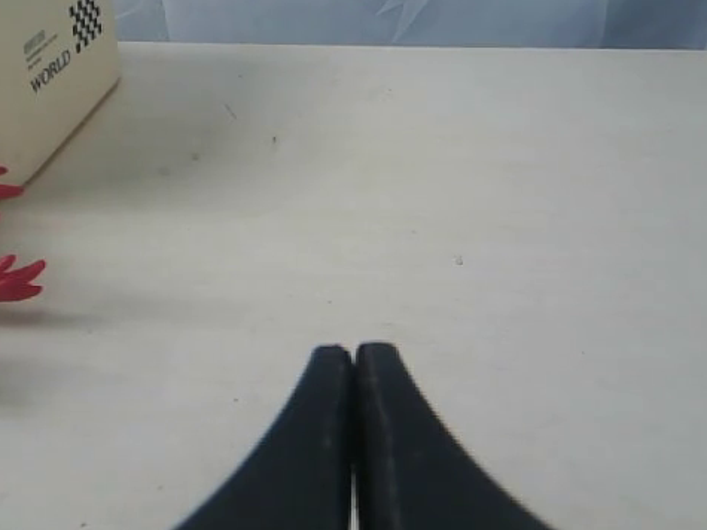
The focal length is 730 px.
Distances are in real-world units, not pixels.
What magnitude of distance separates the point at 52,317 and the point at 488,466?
8.96 inches

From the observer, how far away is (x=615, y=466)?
12.25 inches

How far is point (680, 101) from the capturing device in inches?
21.96

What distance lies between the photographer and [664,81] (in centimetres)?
58.6

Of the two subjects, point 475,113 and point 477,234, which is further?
point 475,113

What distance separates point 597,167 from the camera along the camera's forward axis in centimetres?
48.6

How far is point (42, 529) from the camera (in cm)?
29.3

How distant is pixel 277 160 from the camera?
1.641ft

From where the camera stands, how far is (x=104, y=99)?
574 millimetres

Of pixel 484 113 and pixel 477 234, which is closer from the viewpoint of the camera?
pixel 477 234

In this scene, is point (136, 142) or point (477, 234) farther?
point (136, 142)

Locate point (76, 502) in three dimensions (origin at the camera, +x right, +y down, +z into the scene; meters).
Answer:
(-0.109, 0.093, 0.301)

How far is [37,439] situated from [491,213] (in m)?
0.273

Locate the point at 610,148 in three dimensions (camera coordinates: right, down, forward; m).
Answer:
(0.179, -0.081, 0.506)

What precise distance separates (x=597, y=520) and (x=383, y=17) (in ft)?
1.906

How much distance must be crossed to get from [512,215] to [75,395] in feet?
0.859

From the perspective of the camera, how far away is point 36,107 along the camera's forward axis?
46.0 cm

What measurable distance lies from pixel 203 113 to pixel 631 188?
31.2cm

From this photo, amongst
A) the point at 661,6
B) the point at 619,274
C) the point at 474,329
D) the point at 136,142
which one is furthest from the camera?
the point at 661,6

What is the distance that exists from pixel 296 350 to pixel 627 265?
0.189m

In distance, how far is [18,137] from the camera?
0.451 metres

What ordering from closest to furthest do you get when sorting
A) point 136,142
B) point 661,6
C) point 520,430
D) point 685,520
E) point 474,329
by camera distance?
1. point 685,520
2. point 520,430
3. point 474,329
4. point 136,142
5. point 661,6

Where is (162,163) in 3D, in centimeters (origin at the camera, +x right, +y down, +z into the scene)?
(-13.0, -7.0, 49.8)
